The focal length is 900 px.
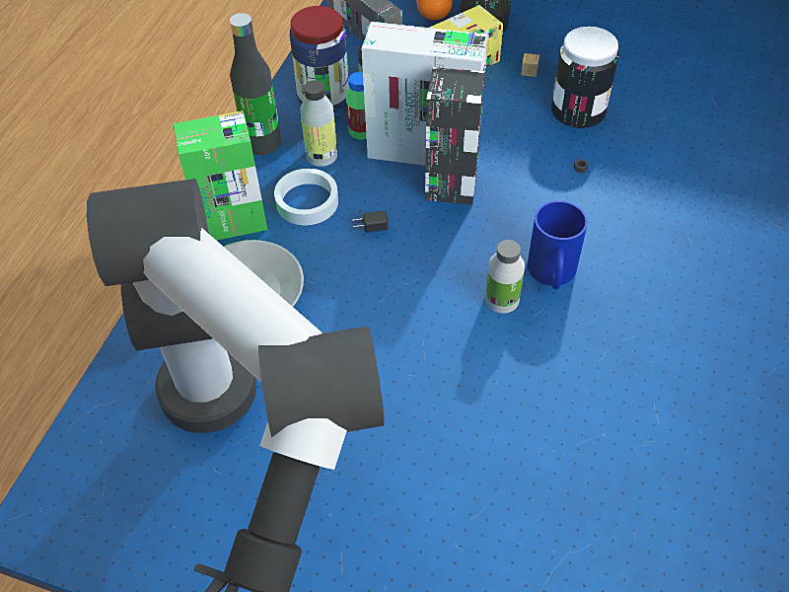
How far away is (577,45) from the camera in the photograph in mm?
1358

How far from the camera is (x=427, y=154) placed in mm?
1283

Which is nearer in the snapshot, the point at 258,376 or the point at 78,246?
the point at 258,376

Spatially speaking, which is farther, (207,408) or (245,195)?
(245,195)

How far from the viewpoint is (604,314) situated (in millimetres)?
1228

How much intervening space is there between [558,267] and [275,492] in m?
0.540

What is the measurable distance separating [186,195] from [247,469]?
382 mm

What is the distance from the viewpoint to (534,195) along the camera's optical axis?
136.2cm

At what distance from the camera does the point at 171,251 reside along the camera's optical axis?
2.809ft

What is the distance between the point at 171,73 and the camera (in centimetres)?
276.4

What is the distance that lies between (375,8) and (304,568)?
93.2 centimetres

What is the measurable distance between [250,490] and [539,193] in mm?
621

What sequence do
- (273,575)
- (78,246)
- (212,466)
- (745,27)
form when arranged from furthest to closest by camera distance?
(78,246), (745,27), (212,466), (273,575)

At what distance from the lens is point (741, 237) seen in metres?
1.306

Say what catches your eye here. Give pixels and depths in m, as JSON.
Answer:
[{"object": "bottle", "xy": [253, 88], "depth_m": 1.319}]

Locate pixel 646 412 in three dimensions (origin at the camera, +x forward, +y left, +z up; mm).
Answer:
(1135, -317, -147)

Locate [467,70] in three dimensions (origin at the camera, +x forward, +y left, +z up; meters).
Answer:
(1.235, -0.101, 0.308)

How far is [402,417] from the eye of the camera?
1136mm
